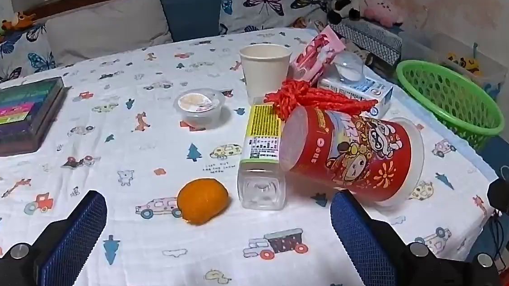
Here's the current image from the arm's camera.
Depth to the pink packet, please. Answer in centimeters. Roughly 37.2cm
How wide is the orange, so I know how far to open the claw? Answer in centimeters. Roughly 4.6cm
I want to know how far the orange is from the camera. Answer in centimeters. Roughly 24.7cm
Could you estimate how far the paper cup seen at (266, 63) is from the camera? Answer in centimeters. Roughly 36.3cm
